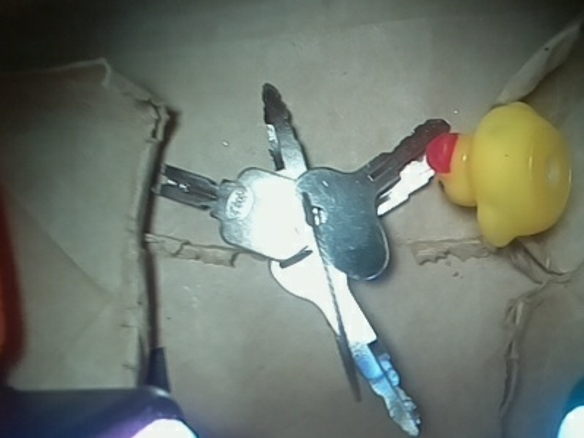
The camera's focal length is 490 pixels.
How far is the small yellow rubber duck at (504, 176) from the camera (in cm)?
11.2
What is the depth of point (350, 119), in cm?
13.7
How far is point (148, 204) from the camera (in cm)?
14.2
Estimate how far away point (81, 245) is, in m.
0.142
